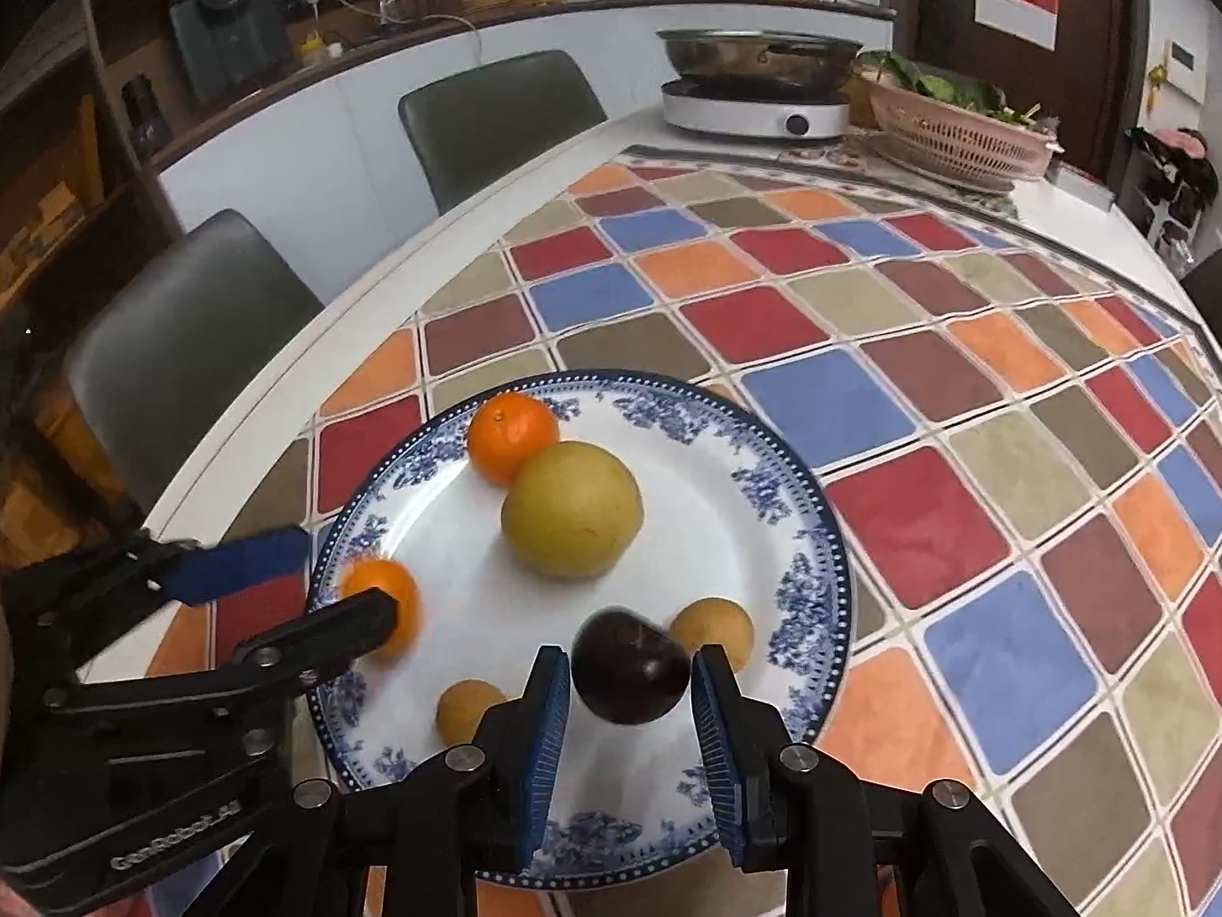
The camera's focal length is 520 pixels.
If the camera focused exactly on the big yellow round fruit located at (572, 509), would the dark plum be blurred because it lies in front of the focus or behind the focus? In front of the focus.
Suppose the picture is drawn on a screen starting at its top row. Which shows up first, the big yellow round fruit located at (572, 509) or the dark plum? The big yellow round fruit.
